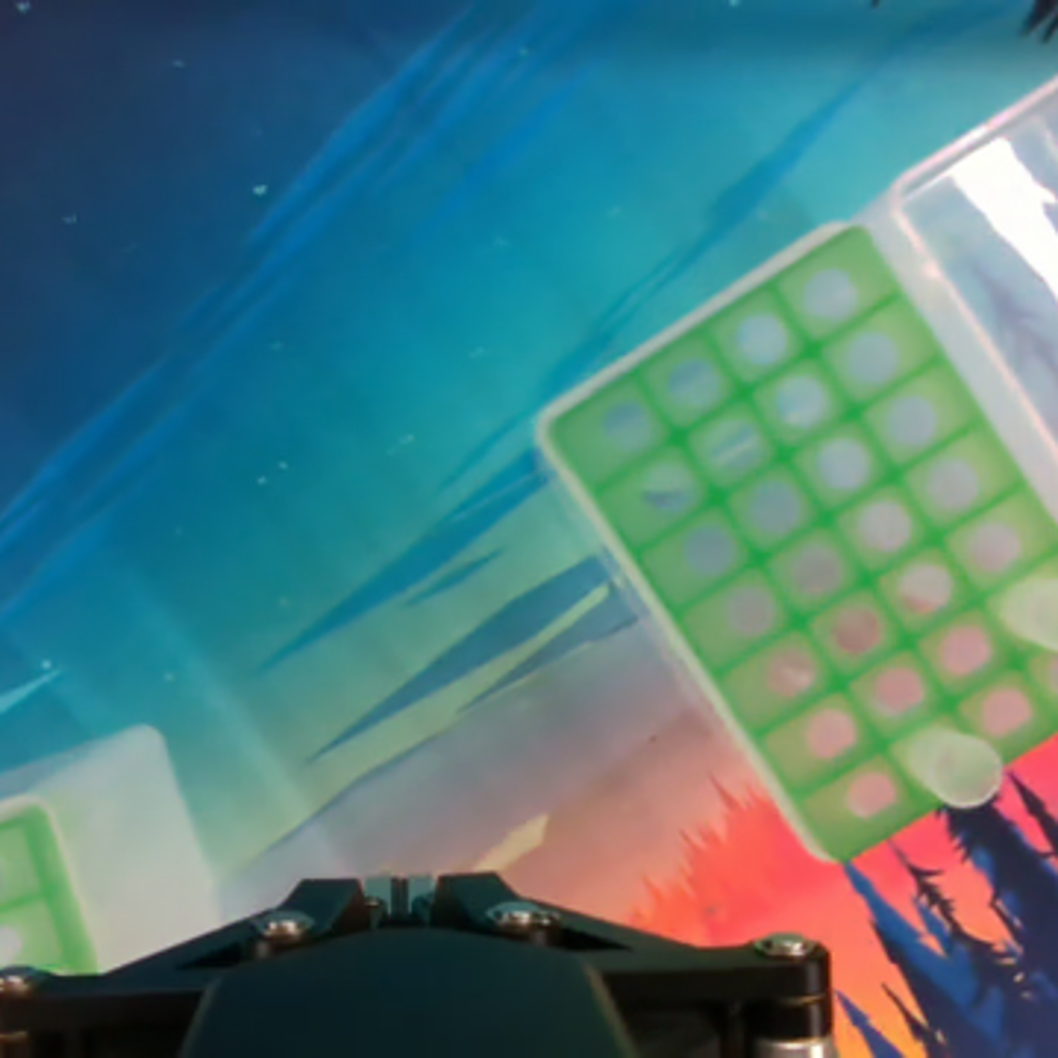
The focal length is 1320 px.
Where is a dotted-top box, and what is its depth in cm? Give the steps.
Location: (786, 459)
Edge pixels: (693, 322), (969, 746)
Apparent size = √((969 - 693)² + (746 - 322)²) = 506 px
True size ≈ 11.2 cm
Distance from the camera = focal length · true size / apparent size = 1320 · 11.2 / 506 = 29.2 cm
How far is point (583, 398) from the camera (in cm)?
30.3
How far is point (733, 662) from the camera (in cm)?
30.4
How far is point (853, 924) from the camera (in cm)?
44.0
